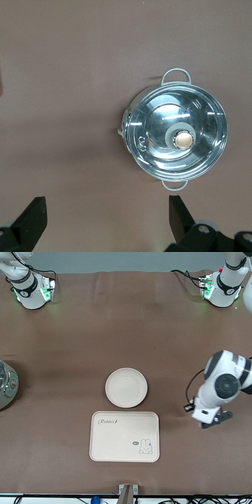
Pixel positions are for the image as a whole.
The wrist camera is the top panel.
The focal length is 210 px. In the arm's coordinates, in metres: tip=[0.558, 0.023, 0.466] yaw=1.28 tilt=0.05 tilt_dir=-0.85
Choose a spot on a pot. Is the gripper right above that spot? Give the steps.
Pot: pixel (177, 135)
Going straight down, the gripper lands at: (120, 119)
Gap right in the image ≈ 0.126 m
Gap up in the image ≈ -0.010 m
Image right, in the arm's axes = (cos(yaw), sin(yaw)) = (cos(1.28), sin(1.28)) = (0.287, 0.958)
Image up, in the arm's axes = (-sin(yaw), cos(yaw)) = (-0.958, 0.287)
Move = gap right × image right + gap up × image up = 0.126 × (0.287, 0.958) + (-0.010) × (-0.958, 0.287) = (0.046, 0.118) m
Goal = tip + move = (0.558, 0.023) + (0.046, 0.118) = (0.604, 0.141) m
Distance to move = √(0.046² + 0.118²) = 0.127 m
Lined up (within 0.02 m)? 0.127 ≥ 0.02, so no
